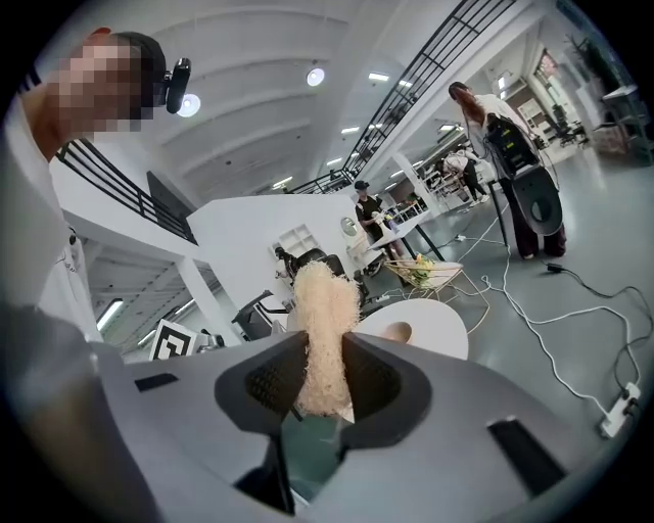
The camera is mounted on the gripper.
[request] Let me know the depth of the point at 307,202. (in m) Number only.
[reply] 3.7
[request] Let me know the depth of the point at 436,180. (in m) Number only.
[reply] 3.4
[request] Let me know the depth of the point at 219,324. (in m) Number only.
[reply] 2.0
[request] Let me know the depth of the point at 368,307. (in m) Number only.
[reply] 2.1
